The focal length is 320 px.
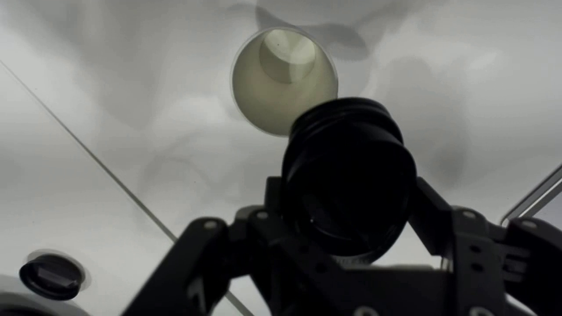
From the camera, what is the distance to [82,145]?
35.3cm

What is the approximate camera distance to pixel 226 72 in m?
0.30

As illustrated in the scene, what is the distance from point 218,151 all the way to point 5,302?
1.506ft

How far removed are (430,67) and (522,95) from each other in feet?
0.31

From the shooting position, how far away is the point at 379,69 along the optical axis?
11.73 inches

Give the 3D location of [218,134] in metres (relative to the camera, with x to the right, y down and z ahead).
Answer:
(-0.069, -0.026, 0.340)

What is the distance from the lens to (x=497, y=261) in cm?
9.0

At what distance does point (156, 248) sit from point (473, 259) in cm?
41.6

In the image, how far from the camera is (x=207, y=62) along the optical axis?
0.988ft

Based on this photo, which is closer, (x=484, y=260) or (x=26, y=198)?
(x=484, y=260)

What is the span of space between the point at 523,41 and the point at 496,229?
0.792 ft

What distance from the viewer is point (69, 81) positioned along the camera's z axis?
31.6cm

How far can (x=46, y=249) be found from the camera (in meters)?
0.44

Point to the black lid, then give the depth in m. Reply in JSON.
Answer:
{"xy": [347, 175], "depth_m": 0.142}

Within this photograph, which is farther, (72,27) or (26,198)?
(26,198)

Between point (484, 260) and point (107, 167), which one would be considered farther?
point (107, 167)

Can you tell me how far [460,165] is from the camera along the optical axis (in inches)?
13.67

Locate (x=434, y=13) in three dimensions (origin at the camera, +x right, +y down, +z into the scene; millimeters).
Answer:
(127, -123, 272)
